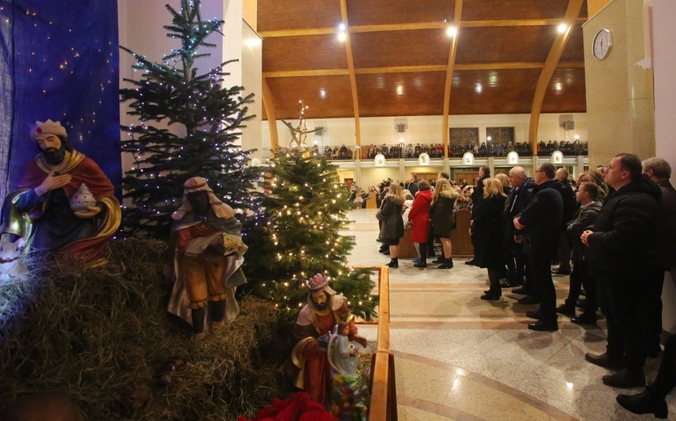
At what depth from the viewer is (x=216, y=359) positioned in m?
1.97

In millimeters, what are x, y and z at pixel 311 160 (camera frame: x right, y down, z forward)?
(-214, -403, 2932)

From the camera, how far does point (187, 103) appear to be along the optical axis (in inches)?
102

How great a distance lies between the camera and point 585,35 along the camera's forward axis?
7.94m

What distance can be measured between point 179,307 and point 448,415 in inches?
72.8

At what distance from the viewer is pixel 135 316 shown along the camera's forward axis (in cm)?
181

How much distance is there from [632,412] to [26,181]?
145 inches

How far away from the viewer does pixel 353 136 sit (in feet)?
79.8

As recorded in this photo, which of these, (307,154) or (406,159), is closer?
(307,154)

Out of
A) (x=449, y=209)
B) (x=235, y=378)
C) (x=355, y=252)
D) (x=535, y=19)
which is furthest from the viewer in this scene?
(x=535, y=19)

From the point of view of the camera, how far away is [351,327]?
212cm

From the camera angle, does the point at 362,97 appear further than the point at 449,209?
Yes

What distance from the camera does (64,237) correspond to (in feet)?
5.69

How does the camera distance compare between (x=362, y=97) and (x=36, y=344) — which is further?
(x=362, y=97)

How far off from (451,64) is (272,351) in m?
18.7

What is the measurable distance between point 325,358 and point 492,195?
3.36 metres

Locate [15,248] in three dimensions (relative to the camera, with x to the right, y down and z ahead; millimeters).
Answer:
(-1430, 170, 1610)

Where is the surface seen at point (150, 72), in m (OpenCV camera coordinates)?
(-1.29, -0.95, 2.51)

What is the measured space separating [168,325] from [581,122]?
27.4 m

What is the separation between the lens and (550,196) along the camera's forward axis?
3.57 m

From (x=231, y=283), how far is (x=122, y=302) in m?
0.57

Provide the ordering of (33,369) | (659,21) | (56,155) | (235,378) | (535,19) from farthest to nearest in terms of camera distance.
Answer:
(535,19) > (659,21) > (235,378) > (56,155) > (33,369)

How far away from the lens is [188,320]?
2.06 m
